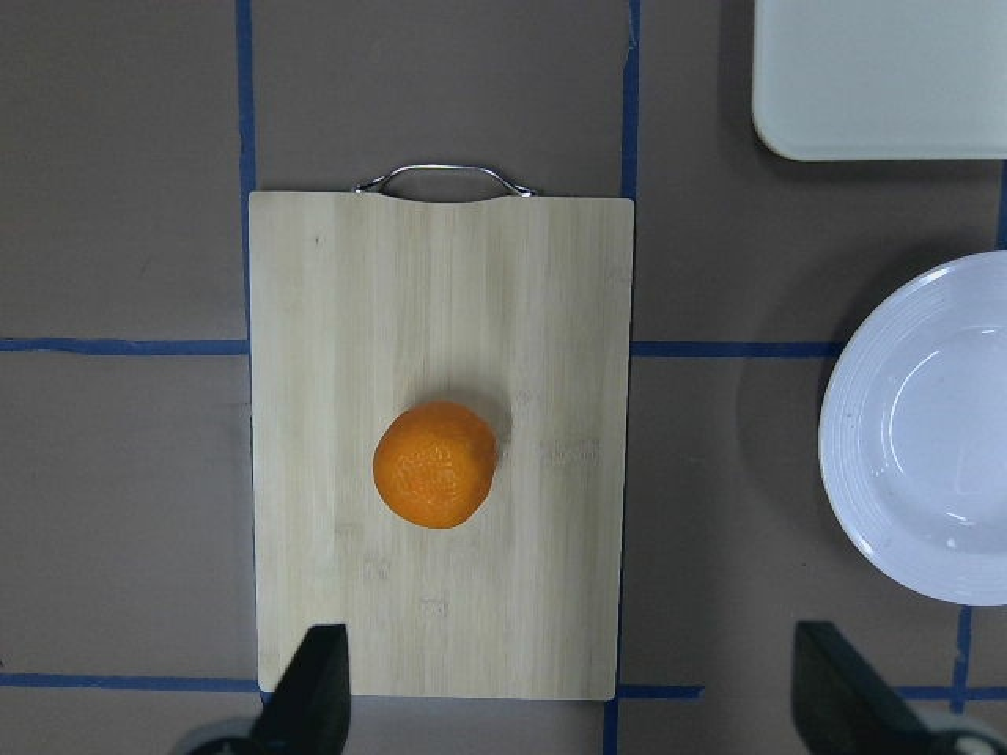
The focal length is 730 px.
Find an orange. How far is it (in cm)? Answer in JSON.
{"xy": [433, 464], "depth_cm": 40.7}
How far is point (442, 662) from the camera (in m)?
0.490
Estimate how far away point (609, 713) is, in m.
0.503
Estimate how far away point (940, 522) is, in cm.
47.2
